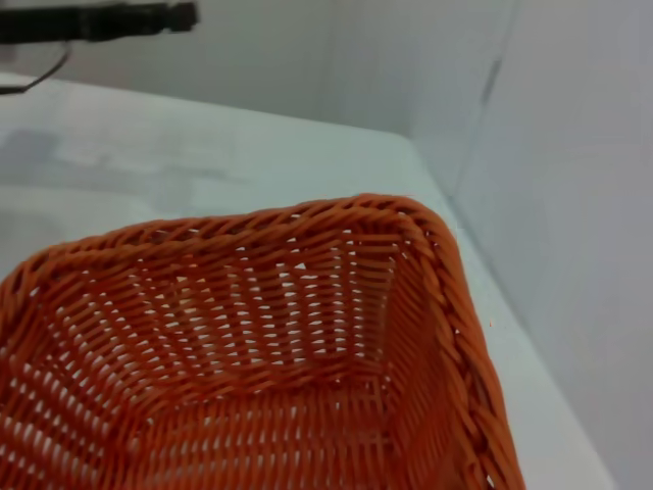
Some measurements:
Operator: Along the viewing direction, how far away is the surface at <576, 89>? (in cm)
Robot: It's roughly 46.8 cm from the lens.
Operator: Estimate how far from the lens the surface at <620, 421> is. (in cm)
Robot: Close to 39.0 cm.
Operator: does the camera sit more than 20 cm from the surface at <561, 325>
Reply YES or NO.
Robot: YES
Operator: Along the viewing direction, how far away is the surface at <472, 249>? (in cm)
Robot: Around 62.0 cm.
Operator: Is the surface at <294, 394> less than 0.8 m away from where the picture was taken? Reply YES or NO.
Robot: YES
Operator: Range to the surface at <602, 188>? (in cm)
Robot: About 42.7 cm from the camera.
